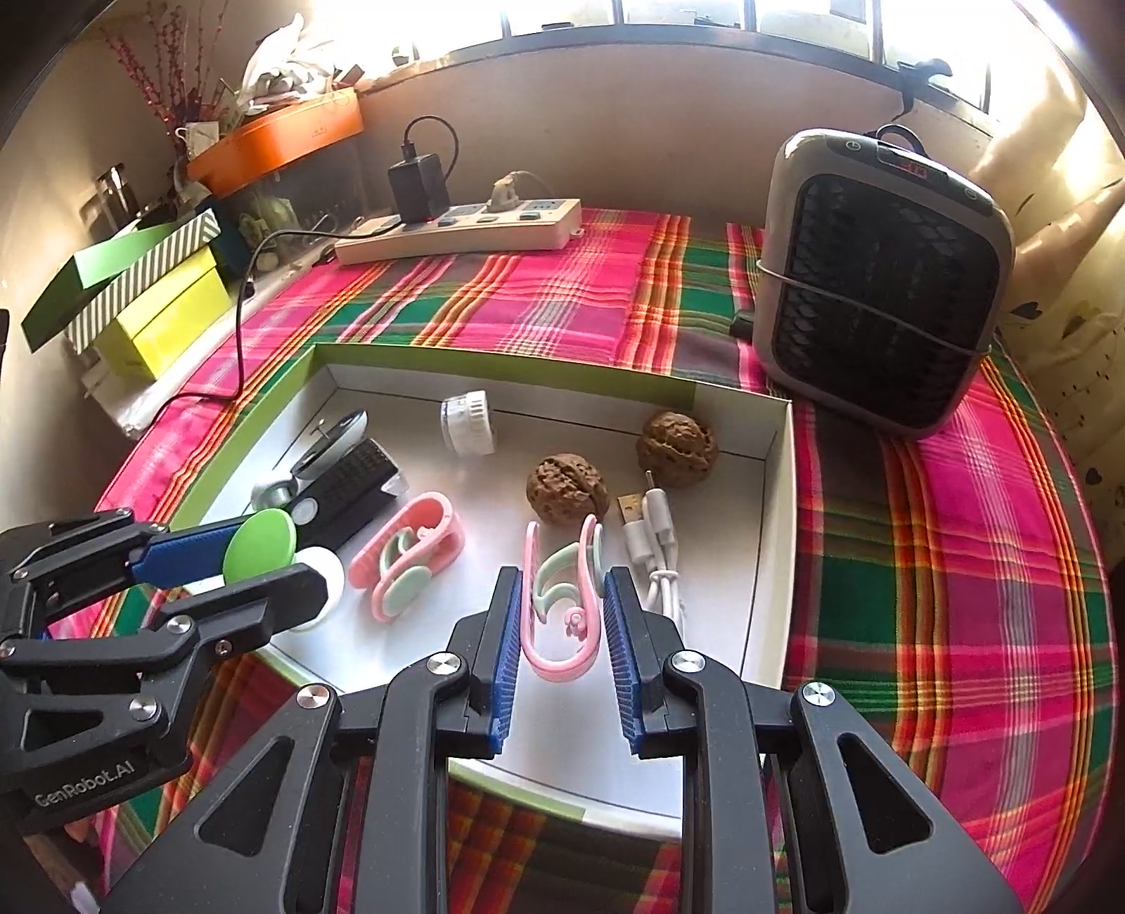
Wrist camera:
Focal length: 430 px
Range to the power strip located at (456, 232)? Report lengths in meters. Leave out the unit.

0.328

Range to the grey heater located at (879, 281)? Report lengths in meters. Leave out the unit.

0.124

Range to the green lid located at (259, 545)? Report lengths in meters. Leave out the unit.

0.109

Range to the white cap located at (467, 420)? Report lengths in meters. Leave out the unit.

0.167

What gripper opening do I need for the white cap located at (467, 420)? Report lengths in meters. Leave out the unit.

0.020

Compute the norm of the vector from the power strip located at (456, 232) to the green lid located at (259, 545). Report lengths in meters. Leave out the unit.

0.319

